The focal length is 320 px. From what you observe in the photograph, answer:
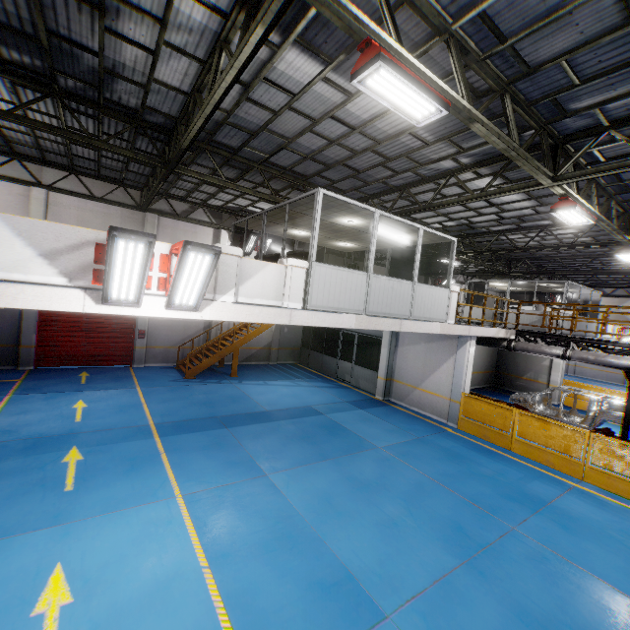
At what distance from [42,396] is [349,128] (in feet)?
44.4

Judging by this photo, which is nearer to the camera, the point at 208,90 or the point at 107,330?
the point at 208,90

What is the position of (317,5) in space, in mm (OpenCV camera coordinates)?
(30, -3789, 3855)

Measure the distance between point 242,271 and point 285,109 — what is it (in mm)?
4379

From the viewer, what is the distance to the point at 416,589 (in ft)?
16.6

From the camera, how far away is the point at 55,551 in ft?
16.4

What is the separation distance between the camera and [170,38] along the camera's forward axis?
614cm

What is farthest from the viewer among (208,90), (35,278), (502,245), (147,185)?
(502,245)

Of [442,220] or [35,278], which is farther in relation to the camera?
[442,220]

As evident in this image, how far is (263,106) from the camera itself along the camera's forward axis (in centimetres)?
791

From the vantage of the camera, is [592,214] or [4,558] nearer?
[4,558]

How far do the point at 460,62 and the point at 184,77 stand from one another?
5.87 m

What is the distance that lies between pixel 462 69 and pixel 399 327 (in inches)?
251

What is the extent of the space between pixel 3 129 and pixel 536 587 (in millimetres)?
19246

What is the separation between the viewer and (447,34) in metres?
5.18

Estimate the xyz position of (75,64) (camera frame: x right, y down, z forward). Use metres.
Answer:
(-5.48, -5.72, 7.20)

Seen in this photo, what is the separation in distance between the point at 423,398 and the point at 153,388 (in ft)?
38.7

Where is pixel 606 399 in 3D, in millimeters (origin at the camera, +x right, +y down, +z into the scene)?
(11763, 3392, 12695)

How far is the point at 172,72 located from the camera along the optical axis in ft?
23.3

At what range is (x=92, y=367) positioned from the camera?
15.5 meters

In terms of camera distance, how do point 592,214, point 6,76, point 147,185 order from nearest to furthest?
point 6,76 < point 592,214 < point 147,185

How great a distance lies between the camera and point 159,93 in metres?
7.91

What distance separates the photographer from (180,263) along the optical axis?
521 centimetres
